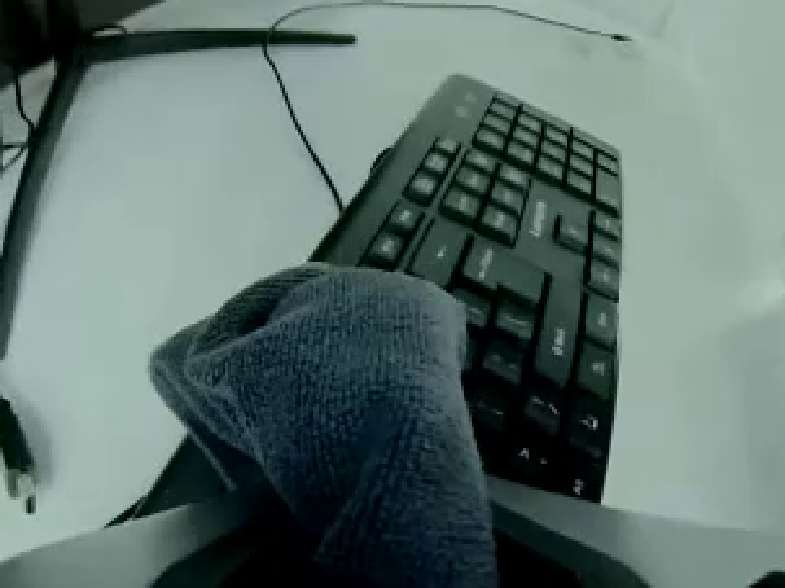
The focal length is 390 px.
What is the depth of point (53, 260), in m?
0.155
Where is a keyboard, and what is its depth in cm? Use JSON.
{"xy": [490, 200], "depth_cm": 18.6}
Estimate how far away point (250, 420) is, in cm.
7.8
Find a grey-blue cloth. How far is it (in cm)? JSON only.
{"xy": [317, 387], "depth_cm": 7.6}
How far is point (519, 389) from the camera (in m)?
0.133
